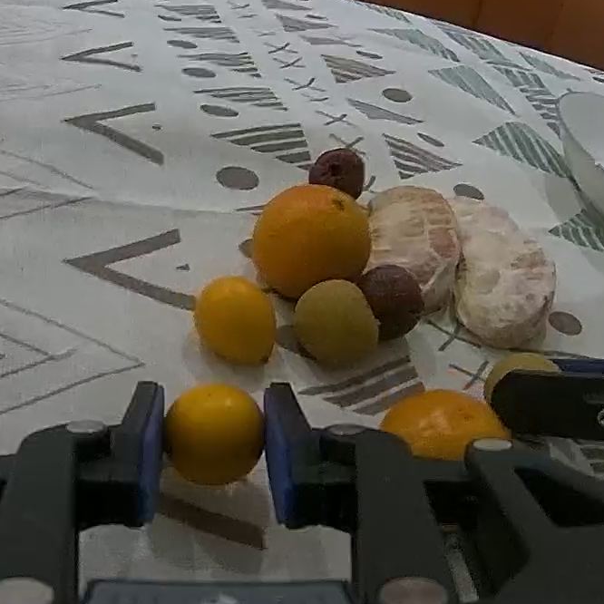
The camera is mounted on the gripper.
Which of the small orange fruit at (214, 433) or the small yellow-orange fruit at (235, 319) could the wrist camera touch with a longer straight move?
The small yellow-orange fruit
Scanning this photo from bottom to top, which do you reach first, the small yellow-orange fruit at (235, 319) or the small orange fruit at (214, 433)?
The small orange fruit
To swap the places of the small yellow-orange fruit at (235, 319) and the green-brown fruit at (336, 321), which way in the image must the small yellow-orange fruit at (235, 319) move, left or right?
Right
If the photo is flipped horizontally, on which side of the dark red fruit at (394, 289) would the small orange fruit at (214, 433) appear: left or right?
Right
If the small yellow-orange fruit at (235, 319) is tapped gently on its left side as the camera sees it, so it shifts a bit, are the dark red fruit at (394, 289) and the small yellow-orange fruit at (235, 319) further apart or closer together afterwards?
Closer together
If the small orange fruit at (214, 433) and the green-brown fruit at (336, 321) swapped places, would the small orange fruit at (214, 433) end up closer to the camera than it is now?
No
